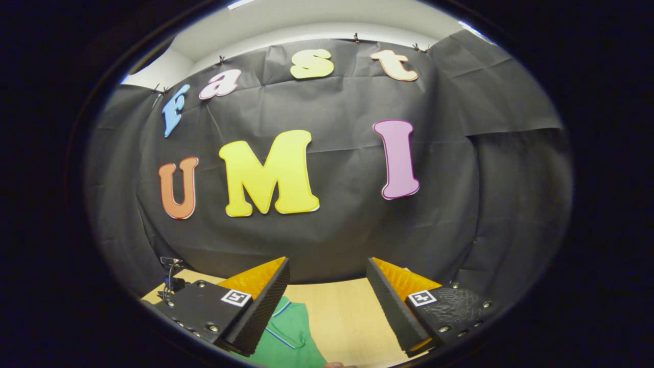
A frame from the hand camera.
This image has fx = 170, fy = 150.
Estimate how far from the lens the spot at pixel (366, 163) is. (Unit: centimetres) Roughly is fine. Use a full sentence.
Measured from the camera, the spot at pixel (366, 163) is 54 cm away.
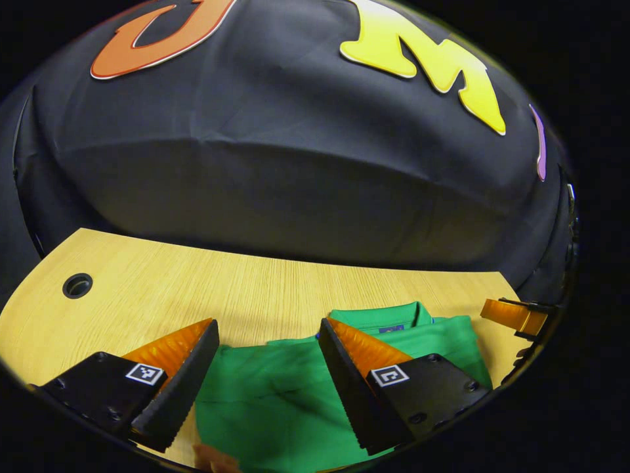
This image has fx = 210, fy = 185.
Estimate how far from the lens the wooden table at pixel (170, 289) is. (Unit: centimetres) Roughly is fine. Use a full sentence.
Measured from the camera, the wooden table at pixel (170, 289) is 19 cm away.
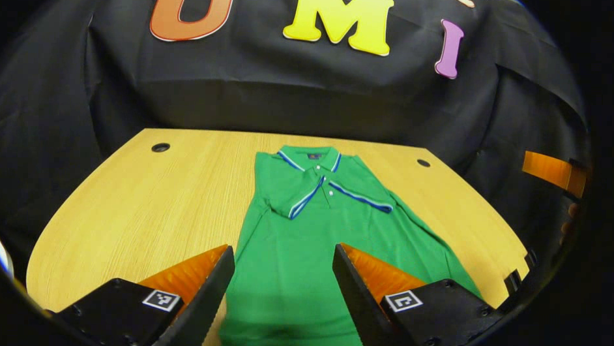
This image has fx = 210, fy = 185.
Estimate how far from the lens the whole green polo shirt at pixel (302, 254) is. (Unit: centimetres) Roughly is fine. Use a full sentence.
Measured from the camera, the whole green polo shirt at pixel (302, 254) is 27 cm away.
